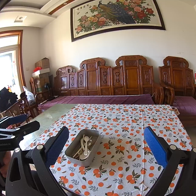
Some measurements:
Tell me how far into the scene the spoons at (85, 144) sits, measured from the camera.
about 42.7 centimeters
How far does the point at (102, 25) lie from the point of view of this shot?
about 133.1 centimeters
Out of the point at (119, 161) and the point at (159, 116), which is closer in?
the point at (119, 161)
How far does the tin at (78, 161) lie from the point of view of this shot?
about 31.5 centimeters
